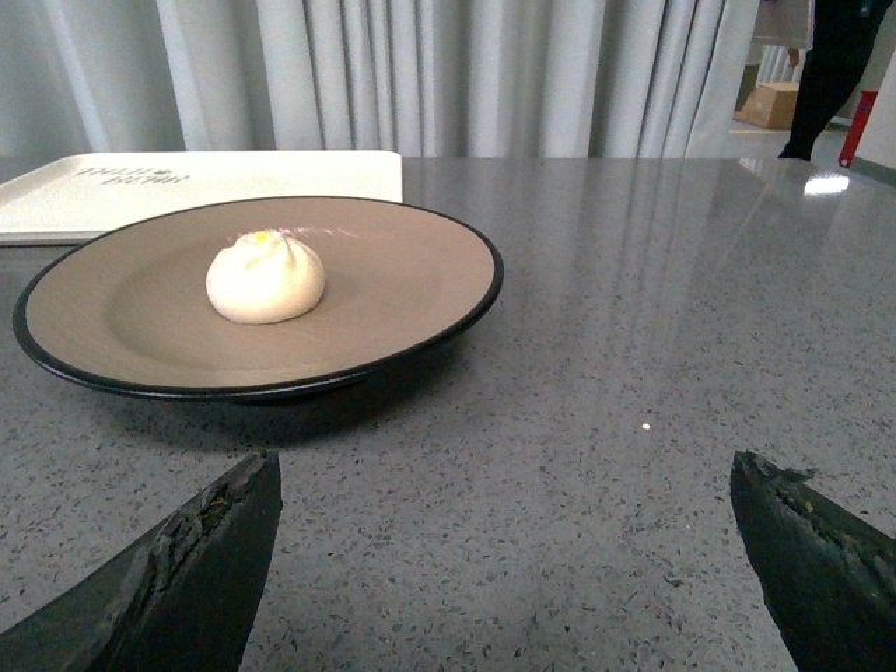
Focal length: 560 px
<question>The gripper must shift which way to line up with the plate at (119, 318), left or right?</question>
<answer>left</answer>
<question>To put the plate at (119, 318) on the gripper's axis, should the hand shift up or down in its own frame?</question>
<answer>down</answer>
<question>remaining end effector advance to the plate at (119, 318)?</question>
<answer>15.4 cm</answer>
